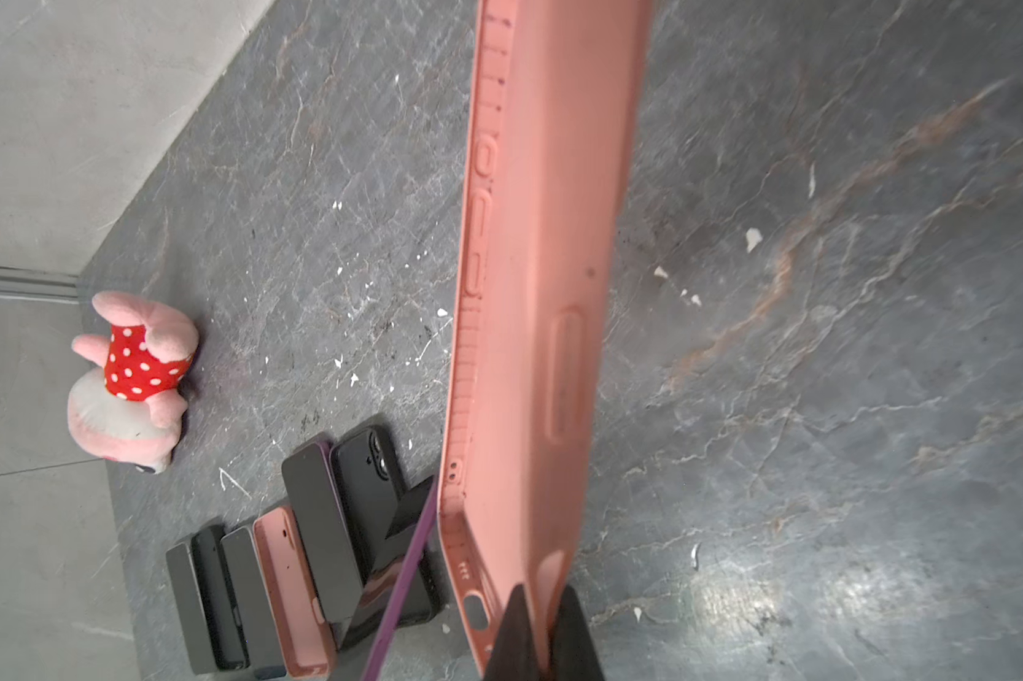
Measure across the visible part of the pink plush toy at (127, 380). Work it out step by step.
Physical size ~ 17.3 cm
Opposite edges: (110, 460), (146, 300)
Size in the image = sqrt((146 - 110)**2 + (460 - 300)**2) = 164 px
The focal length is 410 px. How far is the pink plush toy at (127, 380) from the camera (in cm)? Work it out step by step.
Depth = focal length * physical size / size in the image = 410 * 17.3 / 164 = 43.2 cm
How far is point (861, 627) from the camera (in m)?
0.197
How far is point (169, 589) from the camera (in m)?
0.546
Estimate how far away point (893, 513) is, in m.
0.189
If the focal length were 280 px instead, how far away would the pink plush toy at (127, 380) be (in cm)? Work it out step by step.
Depth = focal length * physical size / size in the image = 280 * 17.3 / 164 = 29.5 cm
